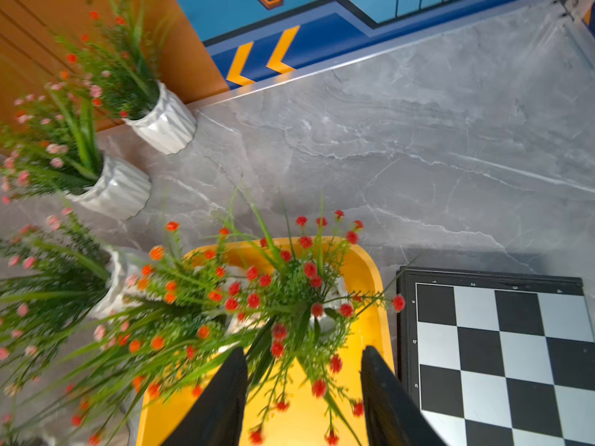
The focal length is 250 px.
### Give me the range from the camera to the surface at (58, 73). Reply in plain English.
In this image, the depth of the surface at (58, 73) is roughly 45.3 centimeters.

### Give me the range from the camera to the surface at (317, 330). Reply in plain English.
In this image, the depth of the surface at (317, 330) is roughly 18.0 centimeters.

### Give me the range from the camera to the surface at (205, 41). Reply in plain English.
In this image, the depth of the surface at (205, 41) is roughly 42.6 centimeters.

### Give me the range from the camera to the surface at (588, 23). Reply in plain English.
In this image, the depth of the surface at (588, 23) is roughly 36.9 centimeters.

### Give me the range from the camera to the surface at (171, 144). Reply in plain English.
In this image, the depth of the surface at (171, 144) is roughly 45.0 centimeters.

